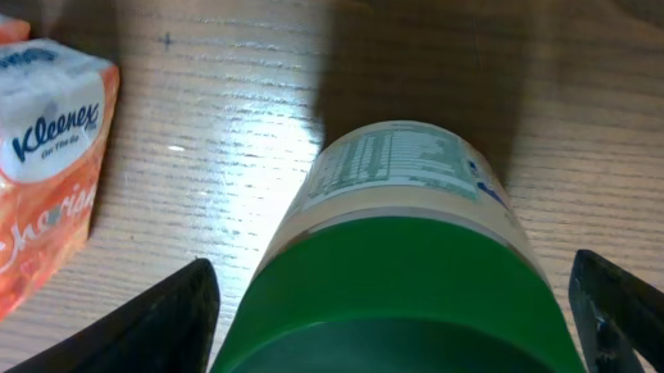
Input: How far forward along the gripper's pointing direction does the package at 49,85 sit relative to the gripper's fingertips? A rough figure will do. Use a full sentence.
Output: To be level with the package at 49,85, the gripper must still advance 3cm.
Input: Which way should the end effector shift to line up with the package at 49,85, left or right? Use a full sentence.
Output: For alignment with the package at 49,85, the direction of travel is left.
Input: To aim at the package at 49,85, must I shift up or down in what my camera sees? Use a full sentence.
Output: Going by the hand-eye camera, the hand must shift toward the package at 49,85 up.
